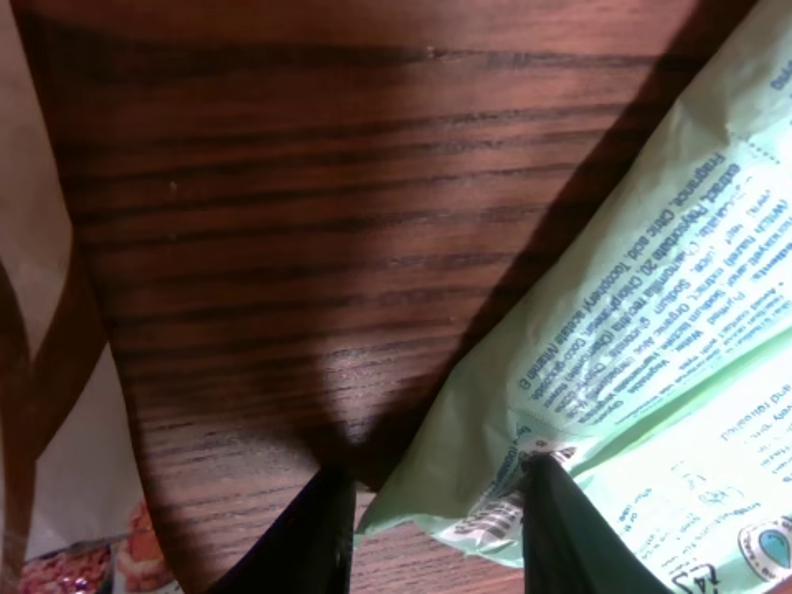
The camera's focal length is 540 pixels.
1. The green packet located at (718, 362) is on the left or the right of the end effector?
right
